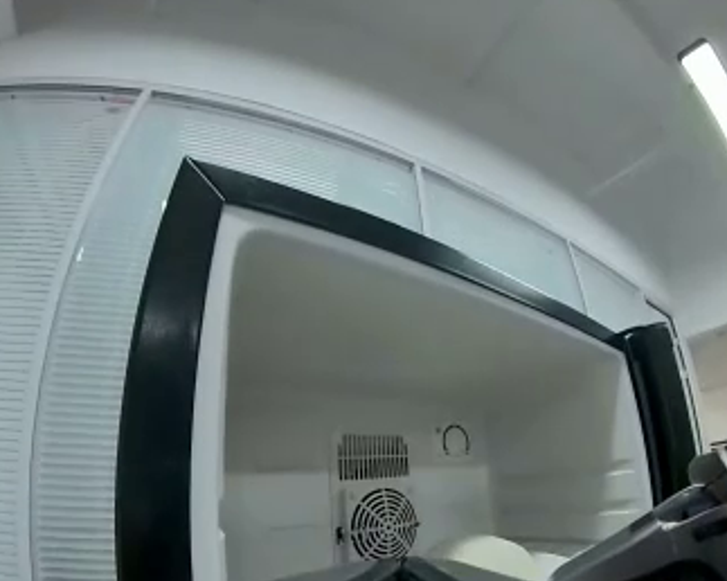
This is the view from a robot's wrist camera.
If I'm looking through this camera, how far away is the spot at x=199, y=181, in meters? 0.14
Can you tell me which is farther away, the spot at x=617, y=145 or the spot at x=352, y=176? spot at x=617, y=145
what is distance of the spot at x=316, y=91 to the camera
Use meters. 1.53
